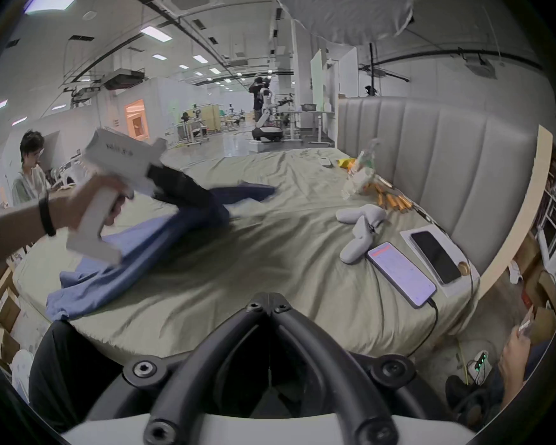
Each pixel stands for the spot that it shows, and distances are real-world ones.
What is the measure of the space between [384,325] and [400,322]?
0.034 meters

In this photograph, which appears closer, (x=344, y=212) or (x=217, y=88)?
(x=344, y=212)

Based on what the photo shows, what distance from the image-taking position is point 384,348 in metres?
0.200

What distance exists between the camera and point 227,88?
19.249 feet

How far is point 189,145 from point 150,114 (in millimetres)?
2682

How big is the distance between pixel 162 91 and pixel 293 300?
811.8 centimetres

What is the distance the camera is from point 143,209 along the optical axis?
0.573 m

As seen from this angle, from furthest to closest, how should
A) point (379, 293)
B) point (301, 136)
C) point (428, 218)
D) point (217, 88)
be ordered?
point (217, 88) > point (301, 136) > point (428, 218) > point (379, 293)

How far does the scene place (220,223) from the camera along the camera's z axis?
45.9 centimetres

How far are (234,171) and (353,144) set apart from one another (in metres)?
0.658

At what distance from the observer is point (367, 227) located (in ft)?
1.235

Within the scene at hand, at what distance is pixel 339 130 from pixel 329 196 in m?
0.715

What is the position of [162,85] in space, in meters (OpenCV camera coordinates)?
(-4.420, -5.278, 4.615)

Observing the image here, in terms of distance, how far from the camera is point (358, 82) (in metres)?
1.910

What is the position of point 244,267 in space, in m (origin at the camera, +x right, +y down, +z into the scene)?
(-0.067, 0.091, 0.353)

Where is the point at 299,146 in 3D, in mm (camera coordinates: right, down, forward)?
(450, -1561, 3494)

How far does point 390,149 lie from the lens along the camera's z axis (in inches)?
23.47

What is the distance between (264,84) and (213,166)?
145.12 inches

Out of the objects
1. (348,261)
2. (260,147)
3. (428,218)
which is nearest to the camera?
(348,261)

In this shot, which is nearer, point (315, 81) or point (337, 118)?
point (337, 118)

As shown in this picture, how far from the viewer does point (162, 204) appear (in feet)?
1.940

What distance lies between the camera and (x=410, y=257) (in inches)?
13.15

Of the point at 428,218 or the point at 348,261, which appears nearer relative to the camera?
the point at 348,261
